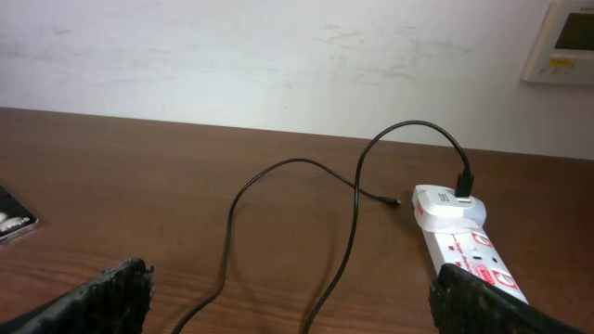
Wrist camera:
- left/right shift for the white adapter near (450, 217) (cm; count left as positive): -17.0
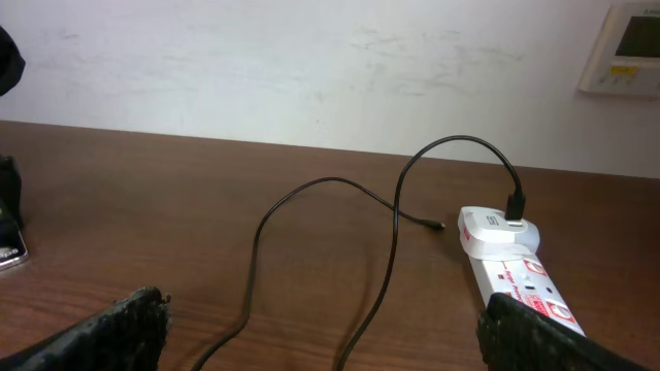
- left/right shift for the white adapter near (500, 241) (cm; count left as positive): -17.0
